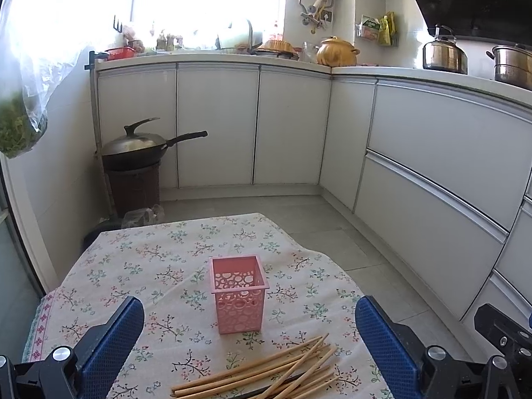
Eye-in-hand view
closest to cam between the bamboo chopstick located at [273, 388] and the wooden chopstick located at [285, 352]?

bamboo chopstick

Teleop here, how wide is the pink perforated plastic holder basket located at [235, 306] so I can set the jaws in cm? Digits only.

6.8

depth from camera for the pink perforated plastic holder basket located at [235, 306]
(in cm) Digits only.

35.2

